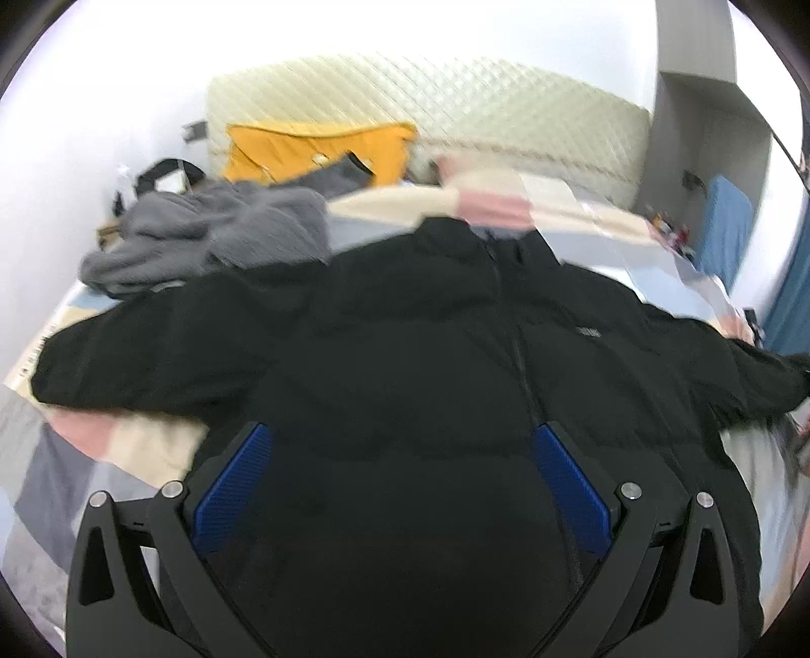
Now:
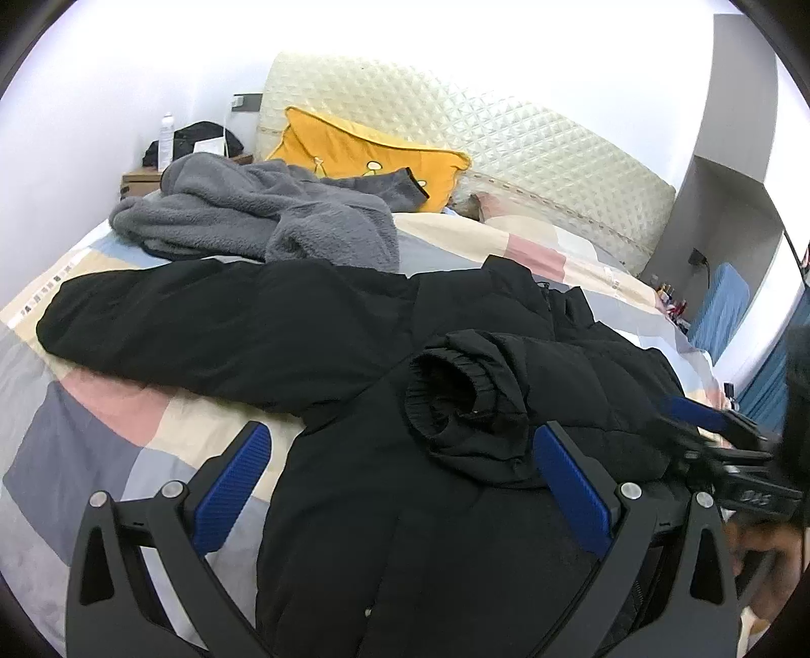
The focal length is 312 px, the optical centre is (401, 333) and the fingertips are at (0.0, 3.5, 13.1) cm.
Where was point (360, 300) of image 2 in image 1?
[256, 297]
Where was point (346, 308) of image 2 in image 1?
[242, 308]
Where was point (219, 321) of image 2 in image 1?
[141, 345]
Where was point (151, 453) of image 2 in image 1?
[103, 465]
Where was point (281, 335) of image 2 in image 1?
[183, 347]
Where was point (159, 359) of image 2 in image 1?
[103, 388]
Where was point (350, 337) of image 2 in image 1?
[242, 335]
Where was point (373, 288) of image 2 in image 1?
[281, 281]
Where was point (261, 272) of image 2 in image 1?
[176, 293]
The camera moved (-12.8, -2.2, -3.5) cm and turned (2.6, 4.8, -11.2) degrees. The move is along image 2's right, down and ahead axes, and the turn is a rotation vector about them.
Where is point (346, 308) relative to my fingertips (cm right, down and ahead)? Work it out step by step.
Match in image 1: (242, 308)
Lens distortion: too large to triangulate
Depth ≈ 32.1 cm
Right of the camera = (x − centre x) × depth ÷ focal length = (346 − 401) × 32.1 ÷ 312 = -5.7 cm
Down from the camera = (y − centre y) × depth ÷ focal length = (308 − 333) × 32.1 ÷ 312 = -2.6 cm
From the fingertips = (right, down, depth) − fingertips = (-5.7, -2.6, 32.1) − (0.0, 3.5, 13.1) = (-5.7, -6.1, 19.0) cm
Between the fingers? no
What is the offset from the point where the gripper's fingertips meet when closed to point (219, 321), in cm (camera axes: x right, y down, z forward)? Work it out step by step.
Match in image 1: (141, 345)
Lens distortion: too large to triangulate
Depth ≈ 26.4 cm
Right of the camera ≈ -17.4 cm
Down from the camera ≈ -1.2 cm
From the fingertips = (right, down, depth) − fingertips = (-17.4, -1.2, 26.4) − (0.0, 3.5, 13.1) = (-17.4, -4.7, 13.3) cm
Between the fingers? no
